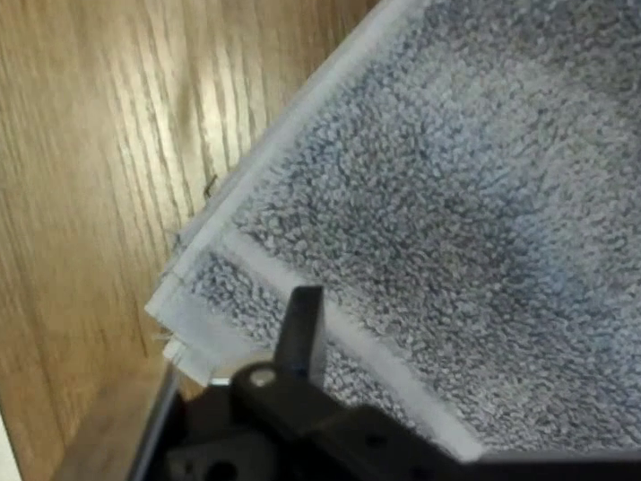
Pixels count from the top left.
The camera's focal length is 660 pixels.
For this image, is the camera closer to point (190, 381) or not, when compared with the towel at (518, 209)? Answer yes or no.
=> No
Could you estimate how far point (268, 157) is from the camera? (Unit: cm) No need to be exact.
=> Point (268, 157) sits about 19 centimeters away.
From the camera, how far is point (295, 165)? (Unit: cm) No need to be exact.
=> Its depth is about 19 centimeters.
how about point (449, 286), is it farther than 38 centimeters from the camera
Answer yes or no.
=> No
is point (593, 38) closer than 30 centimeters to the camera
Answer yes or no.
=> Yes
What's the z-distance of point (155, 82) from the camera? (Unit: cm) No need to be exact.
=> 21 centimeters, roughly.
